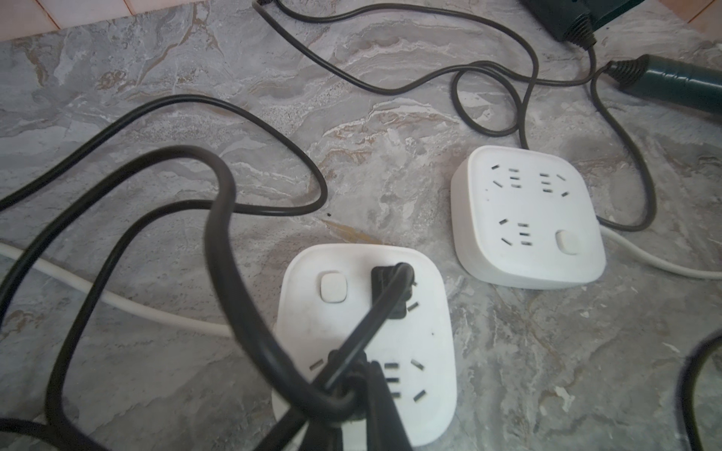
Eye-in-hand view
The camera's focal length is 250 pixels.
Which one is more distant from the lens: point (464, 24) or point (490, 435)? Answer in a sentence.
=> Of point (464, 24) and point (490, 435), the more distant from the viewpoint is point (464, 24).
If you stretched a string from point (59, 359) straight to point (546, 25), how long would it be? In millimeters, please. A rough figure will do. Answer in a sentence.
=> The vector from point (59, 359) to point (546, 25) has a length of 514 mm.
Give an estimate of the distance between point (511, 427) and point (457, 271). In millimeters, please. A rough figure will do. Answer in a sentence.
=> In the real scene, point (511, 427) and point (457, 271) are separated by 92 mm, point to point.
Point (457, 271) vs point (546, 25): is the first one farther from the camera?
=> No
